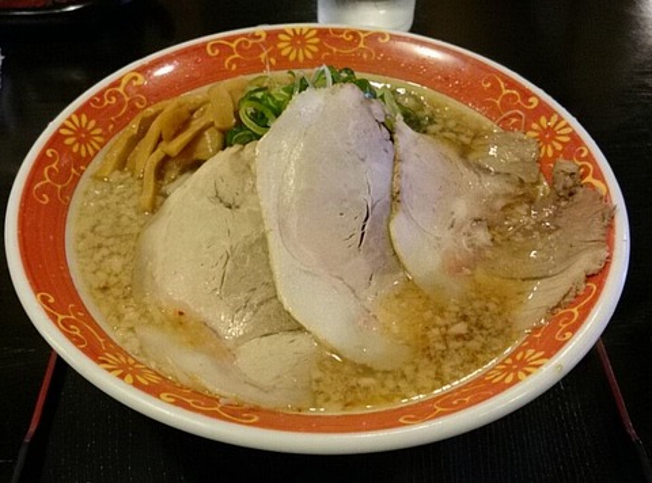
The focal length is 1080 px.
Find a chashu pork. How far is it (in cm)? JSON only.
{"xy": [333, 220], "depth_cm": 37.7}
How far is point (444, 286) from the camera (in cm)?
38.3
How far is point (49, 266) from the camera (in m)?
0.38
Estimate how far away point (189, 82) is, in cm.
46.2
